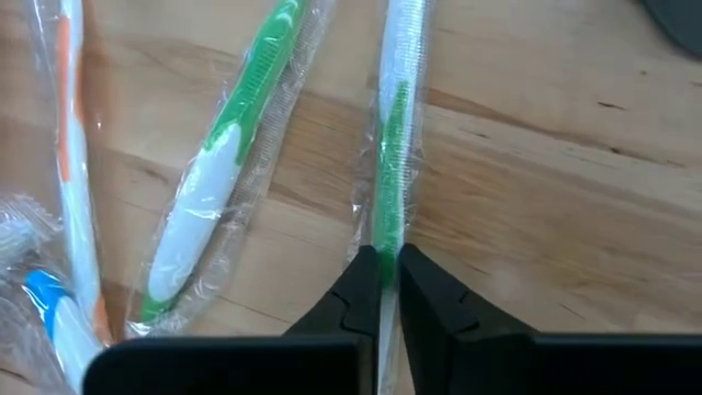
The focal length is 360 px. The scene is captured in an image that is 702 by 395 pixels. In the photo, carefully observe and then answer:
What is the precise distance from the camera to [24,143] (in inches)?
4.31

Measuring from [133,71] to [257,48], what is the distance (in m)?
0.041

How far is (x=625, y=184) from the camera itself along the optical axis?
96 mm

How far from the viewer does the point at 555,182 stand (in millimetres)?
98

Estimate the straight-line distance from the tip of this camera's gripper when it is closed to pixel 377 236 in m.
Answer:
0.015

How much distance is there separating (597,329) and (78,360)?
14.8cm

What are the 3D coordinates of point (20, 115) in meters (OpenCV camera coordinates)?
(-0.105, -0.025, 0.109)

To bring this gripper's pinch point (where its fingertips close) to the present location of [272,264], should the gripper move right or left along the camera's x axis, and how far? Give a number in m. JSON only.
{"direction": "left", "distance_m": 0.035}

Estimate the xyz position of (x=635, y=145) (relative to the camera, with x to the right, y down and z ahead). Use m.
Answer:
(0.076, -0.014, 0.096)

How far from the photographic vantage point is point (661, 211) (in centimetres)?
9.5

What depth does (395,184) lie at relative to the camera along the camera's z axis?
97 mm

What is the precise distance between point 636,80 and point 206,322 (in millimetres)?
140

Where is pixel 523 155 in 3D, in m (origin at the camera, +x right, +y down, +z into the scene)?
(0.046, -0.011, 0.099)

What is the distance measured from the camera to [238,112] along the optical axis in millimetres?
100

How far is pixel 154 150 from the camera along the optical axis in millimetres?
106

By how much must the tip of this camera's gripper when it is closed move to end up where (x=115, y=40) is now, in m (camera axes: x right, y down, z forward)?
(-0.086, -0.067, 0.000)

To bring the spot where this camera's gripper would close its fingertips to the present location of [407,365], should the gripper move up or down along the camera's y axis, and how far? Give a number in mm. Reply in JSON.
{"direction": "down", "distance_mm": 29}

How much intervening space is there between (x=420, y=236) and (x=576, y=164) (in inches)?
1.86

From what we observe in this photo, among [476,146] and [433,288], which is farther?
[476,146]

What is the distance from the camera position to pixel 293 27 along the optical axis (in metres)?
0.102

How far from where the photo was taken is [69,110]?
4.24 inches

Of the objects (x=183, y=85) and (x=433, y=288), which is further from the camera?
(x=183, y=85)

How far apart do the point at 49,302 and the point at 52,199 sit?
3.1 cm

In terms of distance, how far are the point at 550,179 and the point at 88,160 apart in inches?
5.35
